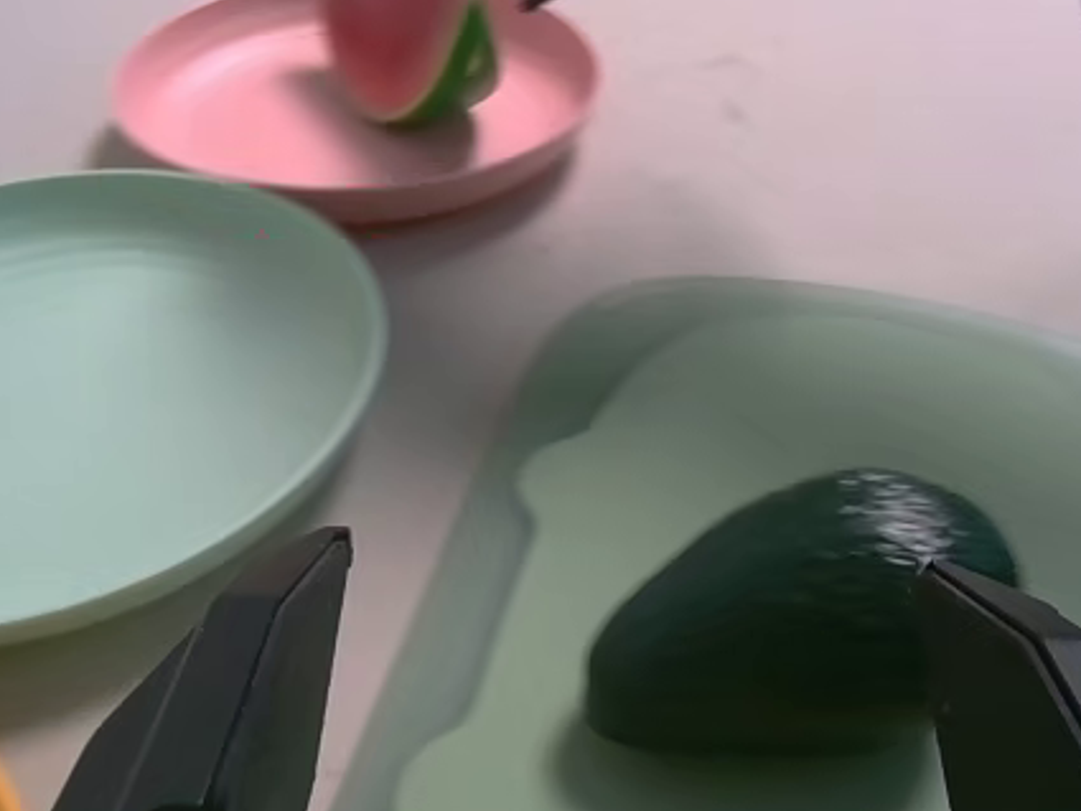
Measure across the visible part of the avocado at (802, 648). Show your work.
Actual size ≈ 5.7 cm
Edges: (802, 481), (802, 753)
Size in the image = 753 − 481 = 272 px
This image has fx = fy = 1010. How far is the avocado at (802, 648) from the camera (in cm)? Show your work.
Distance = focal length × actual size / size in the image = 1010 × 5.7 / 272 = 21.2 cm
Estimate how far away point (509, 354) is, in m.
0.333
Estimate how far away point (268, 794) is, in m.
0.094
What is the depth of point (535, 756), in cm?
23.3
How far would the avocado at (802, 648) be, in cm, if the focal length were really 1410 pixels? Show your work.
Distance = focal length × actual size / size in the image = 1410 × 5.7 / 272 = 29.5 cm
